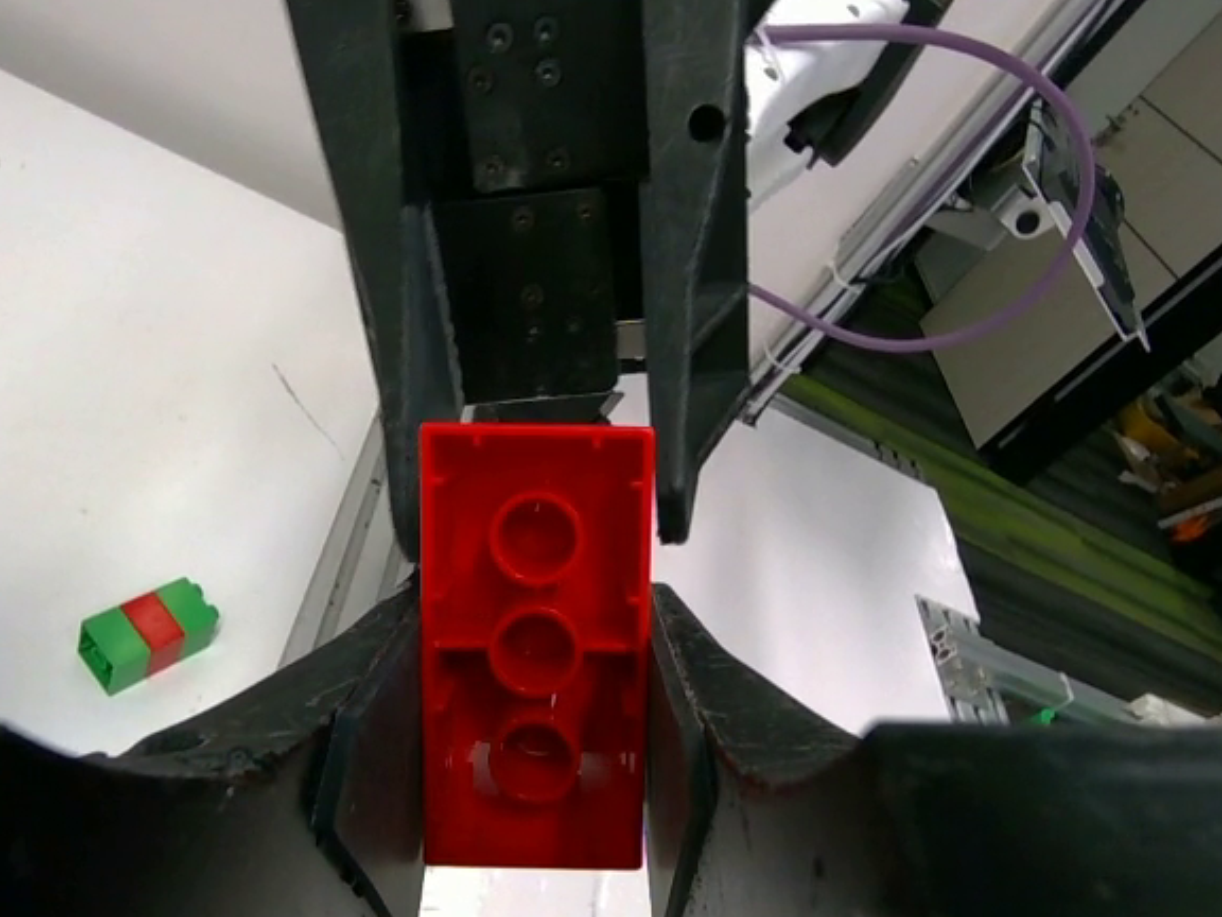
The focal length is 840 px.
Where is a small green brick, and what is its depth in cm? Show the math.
Location: (115, 652)
Edges: (92, 618), (134, 681)
Span in the image = √((134 − 92)² + (681 − 618)²) = 76 px
True span ≈ 3.9 cm
Distance from the camera = focal length × true span ÷ span in the image = 840 × 3.9 ÷ 76 = 43.1 cm
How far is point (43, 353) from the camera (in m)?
0.542
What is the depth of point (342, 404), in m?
0.645
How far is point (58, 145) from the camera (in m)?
0.675
